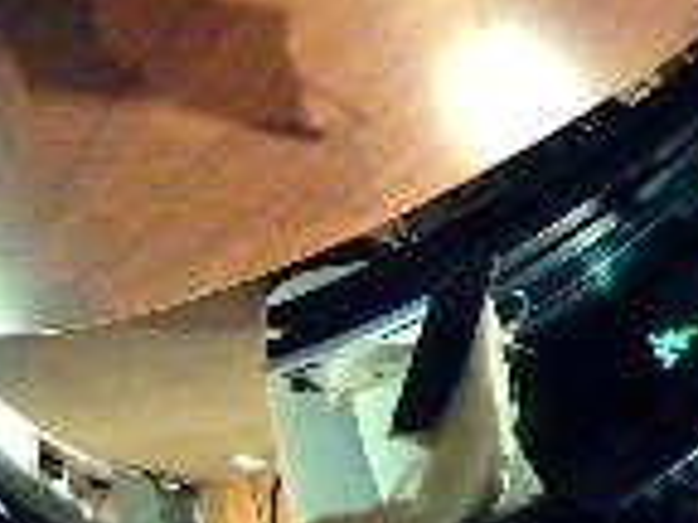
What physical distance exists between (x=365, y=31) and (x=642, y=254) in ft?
1.081

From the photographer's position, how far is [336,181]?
91 millimetres

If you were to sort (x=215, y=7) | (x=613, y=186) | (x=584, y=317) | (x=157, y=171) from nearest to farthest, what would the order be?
(x=215, y=7), (x=157, y=171), (x=613, y=186), (x=584, y=317)

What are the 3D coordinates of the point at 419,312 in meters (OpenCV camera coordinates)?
(0.039, 0.031, 0.233)

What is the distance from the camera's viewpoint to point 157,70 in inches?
2.62

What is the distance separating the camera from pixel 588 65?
7.2 cm

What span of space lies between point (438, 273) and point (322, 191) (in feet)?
0.511

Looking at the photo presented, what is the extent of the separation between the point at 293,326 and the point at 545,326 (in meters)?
0.202

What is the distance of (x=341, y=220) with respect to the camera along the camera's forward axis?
101 mm

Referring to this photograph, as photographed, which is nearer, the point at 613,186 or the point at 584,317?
the point at 613,186

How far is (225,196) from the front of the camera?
3.62 inches

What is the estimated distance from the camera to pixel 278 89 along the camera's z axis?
0.233 ft

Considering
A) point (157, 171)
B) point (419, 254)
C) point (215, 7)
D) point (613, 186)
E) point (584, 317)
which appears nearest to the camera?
point (215, 7)

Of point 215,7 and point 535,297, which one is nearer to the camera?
point 215,7

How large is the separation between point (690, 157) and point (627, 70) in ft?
0.666

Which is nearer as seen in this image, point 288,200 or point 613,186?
point 288,200

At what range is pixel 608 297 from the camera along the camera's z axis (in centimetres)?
31.7

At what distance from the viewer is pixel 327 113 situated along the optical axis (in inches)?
3.00

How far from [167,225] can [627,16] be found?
0.439 ft

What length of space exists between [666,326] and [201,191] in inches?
16.60

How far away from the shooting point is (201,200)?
0.305 ft

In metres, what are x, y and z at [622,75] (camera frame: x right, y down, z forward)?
(0.077, -0.044, 0.076)

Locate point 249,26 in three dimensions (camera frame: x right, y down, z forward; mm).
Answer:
(-21, -40, 60)
